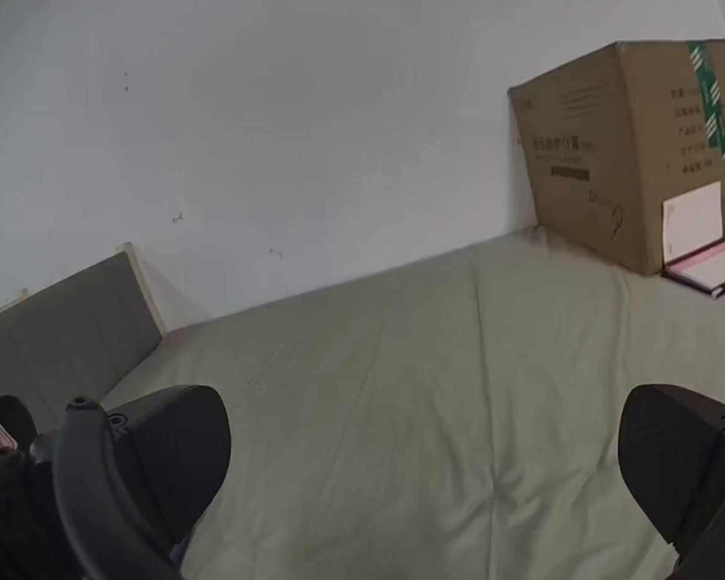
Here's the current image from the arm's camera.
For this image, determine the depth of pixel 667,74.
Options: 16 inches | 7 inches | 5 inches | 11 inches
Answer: 16 inches
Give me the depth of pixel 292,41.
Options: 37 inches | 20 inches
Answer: 37 inches
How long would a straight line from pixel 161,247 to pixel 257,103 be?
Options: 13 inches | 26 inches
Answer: 26 inches
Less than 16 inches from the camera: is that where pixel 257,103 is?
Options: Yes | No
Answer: No
